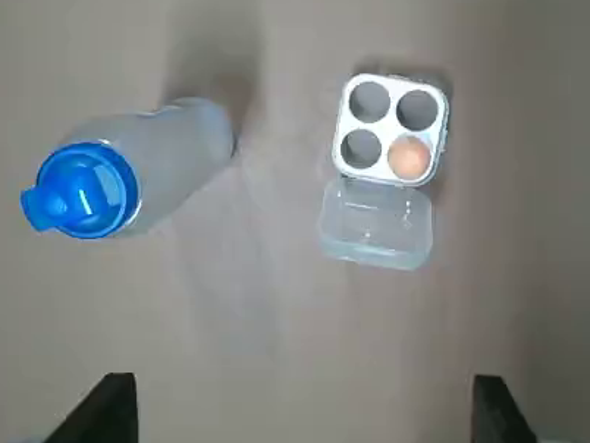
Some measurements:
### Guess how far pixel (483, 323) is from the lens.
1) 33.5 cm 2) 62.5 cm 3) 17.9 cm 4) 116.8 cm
2

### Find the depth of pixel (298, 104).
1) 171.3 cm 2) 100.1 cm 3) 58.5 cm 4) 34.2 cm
3

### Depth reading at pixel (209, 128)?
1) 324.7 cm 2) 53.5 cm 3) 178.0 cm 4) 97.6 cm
2

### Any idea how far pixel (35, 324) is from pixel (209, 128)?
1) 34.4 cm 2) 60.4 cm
1

